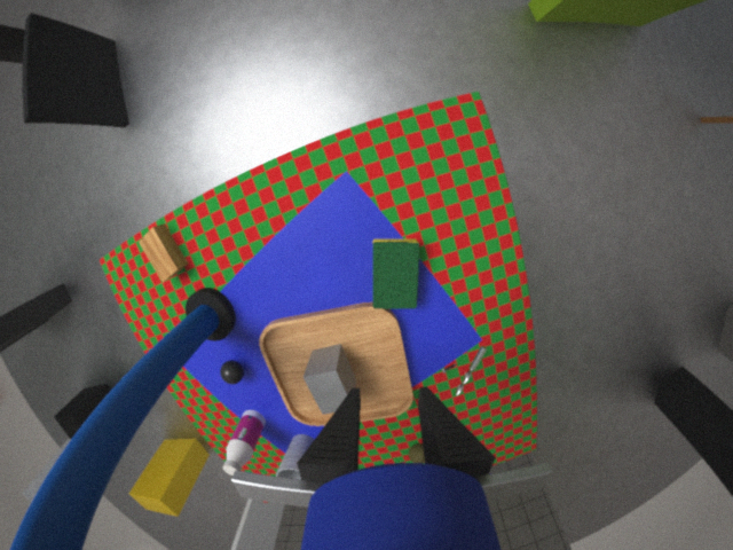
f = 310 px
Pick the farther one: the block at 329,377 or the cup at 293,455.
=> the cup
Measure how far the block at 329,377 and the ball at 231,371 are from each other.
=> 18.1 cm
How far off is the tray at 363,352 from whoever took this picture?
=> 47.1 cm
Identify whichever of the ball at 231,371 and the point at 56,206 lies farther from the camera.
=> the point at 56,206
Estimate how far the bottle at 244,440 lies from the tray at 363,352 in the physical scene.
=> 27.0 cm
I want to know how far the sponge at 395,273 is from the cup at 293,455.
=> 38.2 cm
